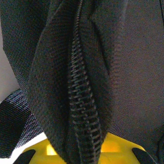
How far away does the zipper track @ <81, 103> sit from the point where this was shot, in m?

Roughly 0.060 metres.

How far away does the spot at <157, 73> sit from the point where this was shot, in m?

Roughly 0.211 metres.

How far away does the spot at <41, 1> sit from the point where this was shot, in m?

Roughly 0.090 metres.

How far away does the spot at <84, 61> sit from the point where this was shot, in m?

Roughly 0.063 metres.

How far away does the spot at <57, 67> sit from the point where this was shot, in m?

Roughly 0.066 metres.

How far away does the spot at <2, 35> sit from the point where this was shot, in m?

Roughly 0.091 metres.

